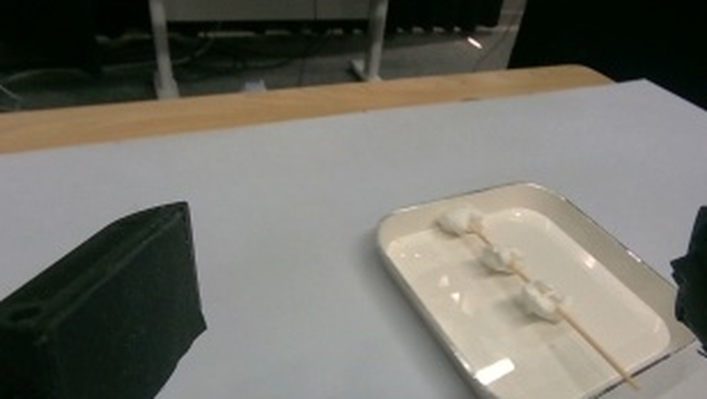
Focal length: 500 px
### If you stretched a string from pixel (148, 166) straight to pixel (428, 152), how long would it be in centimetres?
21.0 centimeters

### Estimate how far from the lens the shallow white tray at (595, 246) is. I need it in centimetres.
31.7 centimeters

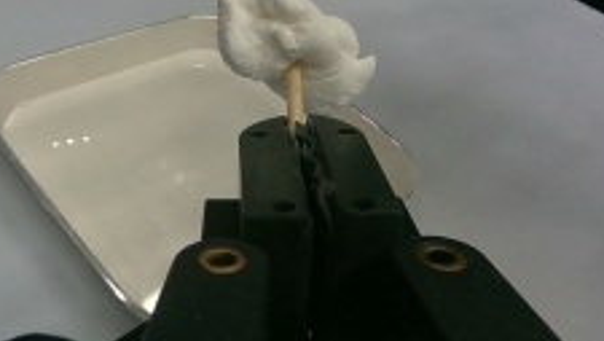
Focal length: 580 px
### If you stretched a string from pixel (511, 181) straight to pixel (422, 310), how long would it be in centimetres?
26.5 centimeters

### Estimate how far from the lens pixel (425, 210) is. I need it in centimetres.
27.9 centimeters

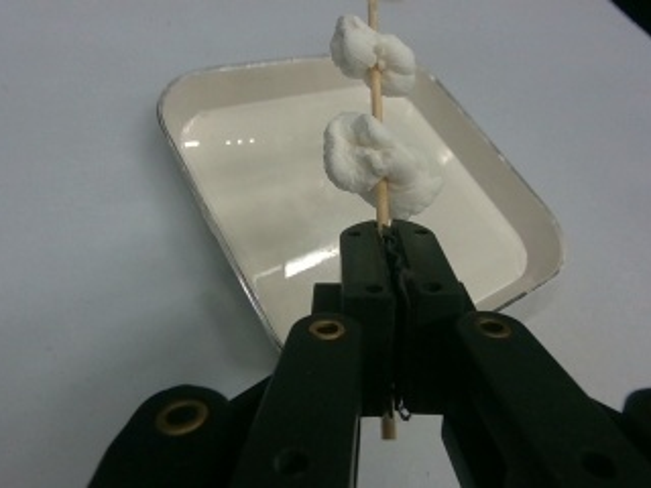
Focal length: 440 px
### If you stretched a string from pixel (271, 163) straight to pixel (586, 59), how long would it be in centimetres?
30.5 centimeters

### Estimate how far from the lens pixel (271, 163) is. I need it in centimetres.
20.2 centimeters

